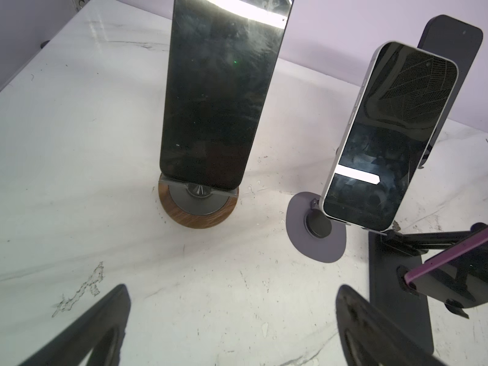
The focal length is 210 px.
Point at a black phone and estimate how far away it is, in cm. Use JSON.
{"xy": [403, 95], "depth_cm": 17.5}
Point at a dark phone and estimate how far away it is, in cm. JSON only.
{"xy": [226, 36], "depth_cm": 13.4}
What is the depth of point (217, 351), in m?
0.185
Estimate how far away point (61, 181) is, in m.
0.217
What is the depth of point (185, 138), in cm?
16.3
